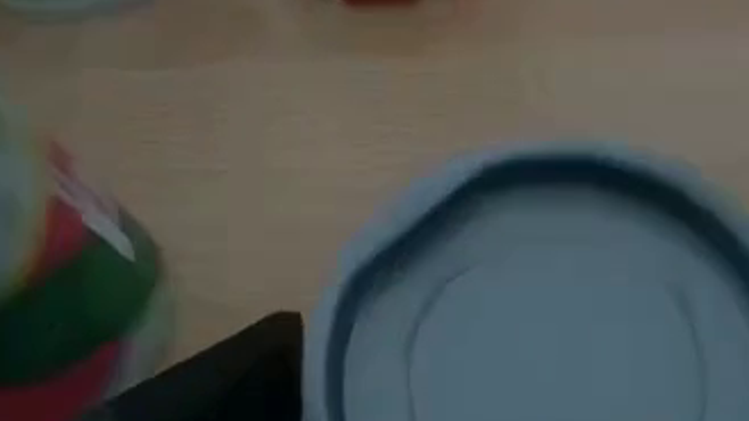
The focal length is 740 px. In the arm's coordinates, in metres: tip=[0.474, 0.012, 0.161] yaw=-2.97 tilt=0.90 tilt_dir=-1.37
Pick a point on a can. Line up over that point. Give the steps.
Can: pixel (556, 378)
Going straight down, the gripper lands at: (555, 358)
Offset right in the picture ≈ 0.000 m
Offset up in the picture ≈ -0.008 m
Picture right, in the arm's axes = (cos(yaw), sin(yaw)) = (cos(-2.97), sin(-2.97)) = (-0.985, -0.171)
Picture up, in the arm's axes = (-sin(yaw), cos(yaw)) = (0.171, -0.985)
Move = offset right × picture right + offset up × picture up = 0.000 × (-0.985, -0.171) + (-0.008) × (0.171, -0.985) = (-0.001, 0.008) m
Target = tip + move = (0.474, 0.012) + (-0.001, 0.008) = (0.473, 0.020) m
Length of the move = √((-0.001)² + 0.008²) = 0.008 m
Lined up before moving (within 0.02 m)? 0.008 < 0.02, so yes
